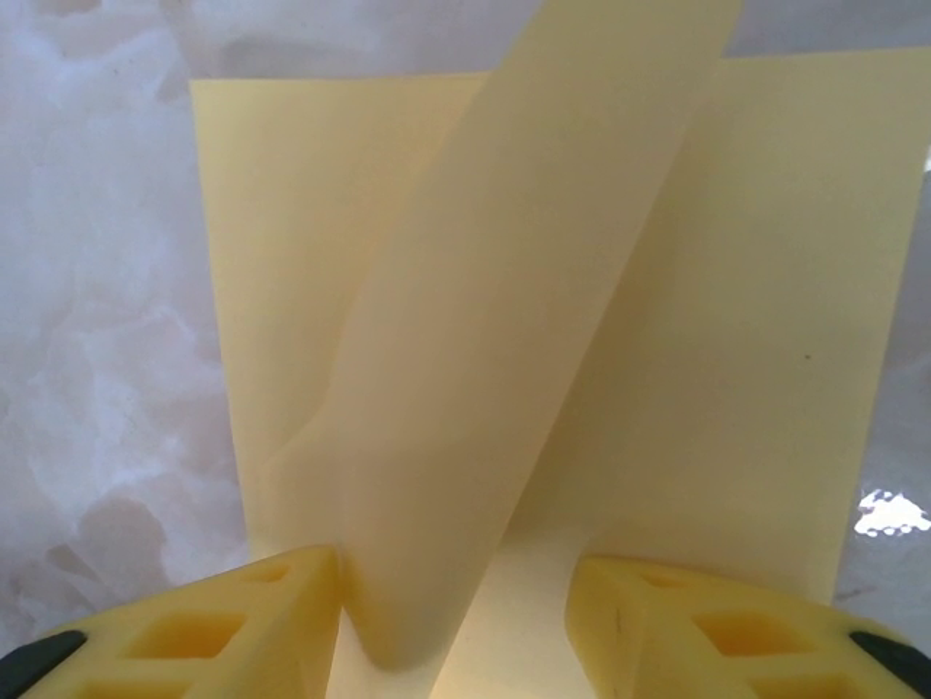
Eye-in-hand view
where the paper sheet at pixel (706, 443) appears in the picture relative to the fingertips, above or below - Above
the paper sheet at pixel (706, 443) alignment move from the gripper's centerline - Right: 2.9 centimetres; up: 3.2 centimetres
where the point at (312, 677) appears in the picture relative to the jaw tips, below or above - Below
